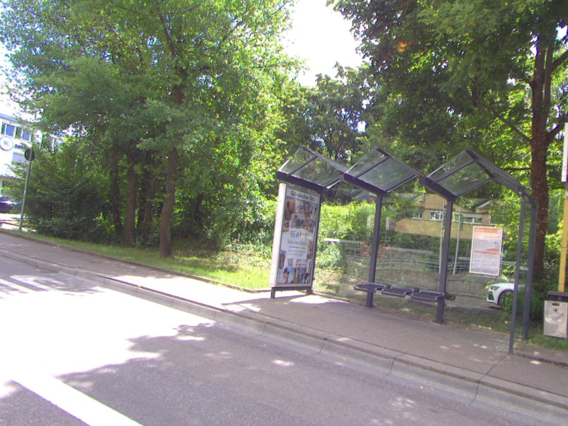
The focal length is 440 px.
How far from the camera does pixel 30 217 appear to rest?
17.7m

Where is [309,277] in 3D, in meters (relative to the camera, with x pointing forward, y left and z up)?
(9.66, -0.58, -1.36)

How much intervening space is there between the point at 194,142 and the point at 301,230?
11.7 feet

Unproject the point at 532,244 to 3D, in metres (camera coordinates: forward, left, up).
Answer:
(6.93, -4.19, -0.50)

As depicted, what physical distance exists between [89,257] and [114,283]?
13.0 feet

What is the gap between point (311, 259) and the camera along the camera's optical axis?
9.64 metres

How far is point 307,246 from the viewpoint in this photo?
9.57 m

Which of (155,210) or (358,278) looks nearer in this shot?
(358,278)

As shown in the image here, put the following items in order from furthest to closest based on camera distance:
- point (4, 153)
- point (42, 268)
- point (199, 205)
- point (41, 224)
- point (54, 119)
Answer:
point (4, 153) → point (199, 205) → point (41, 224) → point (54, 119) → point (42, 268)

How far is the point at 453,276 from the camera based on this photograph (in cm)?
1150

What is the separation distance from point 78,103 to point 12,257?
375cm

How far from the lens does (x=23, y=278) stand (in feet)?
28.6

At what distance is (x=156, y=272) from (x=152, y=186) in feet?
25.8

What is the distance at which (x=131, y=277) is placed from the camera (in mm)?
9223

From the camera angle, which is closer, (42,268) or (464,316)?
(464,316)

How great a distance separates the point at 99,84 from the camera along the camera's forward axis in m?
11.5

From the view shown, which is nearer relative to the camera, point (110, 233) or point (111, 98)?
point (111, 98)

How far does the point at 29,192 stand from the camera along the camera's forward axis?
18.2 m

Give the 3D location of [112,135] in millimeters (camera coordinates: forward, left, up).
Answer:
(13406, 4822, 2110)

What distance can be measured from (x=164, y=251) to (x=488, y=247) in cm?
1029

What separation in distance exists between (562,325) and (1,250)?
40.7ft

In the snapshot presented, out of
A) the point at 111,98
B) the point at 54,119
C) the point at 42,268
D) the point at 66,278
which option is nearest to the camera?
the point at 66,278

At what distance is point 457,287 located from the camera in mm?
10847
